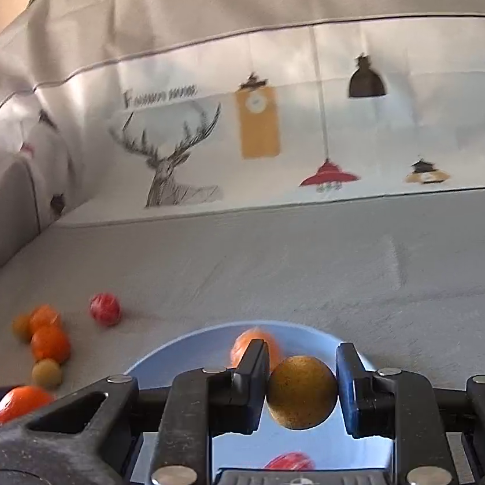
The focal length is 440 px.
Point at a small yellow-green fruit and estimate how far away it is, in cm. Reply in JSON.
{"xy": [302, 382], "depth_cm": 12.2}
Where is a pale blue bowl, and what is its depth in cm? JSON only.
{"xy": [334, 450], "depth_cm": 24.8}
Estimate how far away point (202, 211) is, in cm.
57.7
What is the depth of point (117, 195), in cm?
65.0
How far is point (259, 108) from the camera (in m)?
0.622
